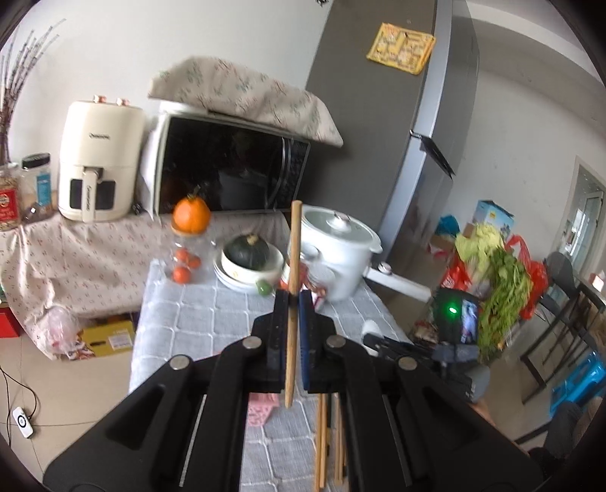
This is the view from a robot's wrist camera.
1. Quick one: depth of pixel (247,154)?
approx. 58.0 cm
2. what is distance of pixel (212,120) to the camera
approx. 46.5 cm
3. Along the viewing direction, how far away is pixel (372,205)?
approx. 76.2 cm
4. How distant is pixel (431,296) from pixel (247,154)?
approx. 63.1 cm
